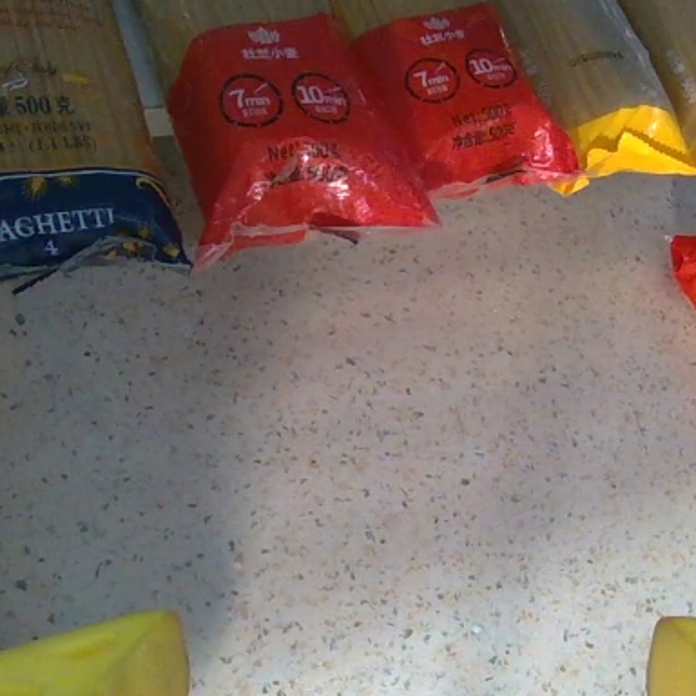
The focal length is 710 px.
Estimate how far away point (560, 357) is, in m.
0.36
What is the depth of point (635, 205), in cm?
42.1
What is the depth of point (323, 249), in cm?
33.9
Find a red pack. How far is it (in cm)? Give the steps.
Location: (287, 145)
Edge pixels: (277, 21), (313, 228)
Size in pixels = √((313 - 277)² + (228 - 21)²) = 210 px
Actual size ≈ 7.3 cm
Distance = focal length × actual size / size in pixels = 710 × 7.3 / 210 = 24.7 cm
